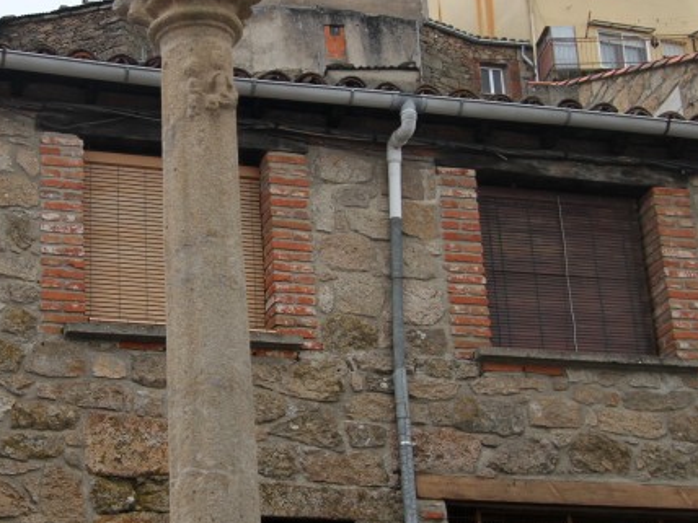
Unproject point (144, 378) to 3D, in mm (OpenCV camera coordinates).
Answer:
(-1098, 630, 10384)

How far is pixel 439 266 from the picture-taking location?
1140cm

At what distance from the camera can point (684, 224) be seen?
12.1 metres

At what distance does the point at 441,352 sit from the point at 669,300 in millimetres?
1594

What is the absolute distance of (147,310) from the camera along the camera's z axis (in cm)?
1082

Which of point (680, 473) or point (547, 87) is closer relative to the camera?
point (680, 473)

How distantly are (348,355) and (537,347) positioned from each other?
1.34 m

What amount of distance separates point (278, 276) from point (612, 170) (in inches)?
95.1

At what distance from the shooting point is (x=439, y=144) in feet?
38.4

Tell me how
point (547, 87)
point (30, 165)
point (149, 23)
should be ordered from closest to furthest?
point (149, 23)
point (30, 165)
point (547, 87)

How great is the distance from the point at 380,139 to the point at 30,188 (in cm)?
215

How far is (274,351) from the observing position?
1075 cm

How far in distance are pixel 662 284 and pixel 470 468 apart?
1.91m

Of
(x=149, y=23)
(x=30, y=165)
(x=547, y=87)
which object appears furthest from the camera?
(x=547, y=87)

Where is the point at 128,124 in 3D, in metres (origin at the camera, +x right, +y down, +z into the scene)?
(-1.26, -0.78, 11.07)

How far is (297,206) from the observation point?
36.7ft

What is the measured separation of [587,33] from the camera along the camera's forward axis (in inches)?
1227

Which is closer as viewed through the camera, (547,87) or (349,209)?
(349,209)

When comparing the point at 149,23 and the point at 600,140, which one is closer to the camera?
the point at 149,23

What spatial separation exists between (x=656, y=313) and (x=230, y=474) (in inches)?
229

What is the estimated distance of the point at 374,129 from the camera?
1152cm

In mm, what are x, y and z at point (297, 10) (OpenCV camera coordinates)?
(-637, -3110, 24076)

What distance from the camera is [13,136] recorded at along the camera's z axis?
10.8m
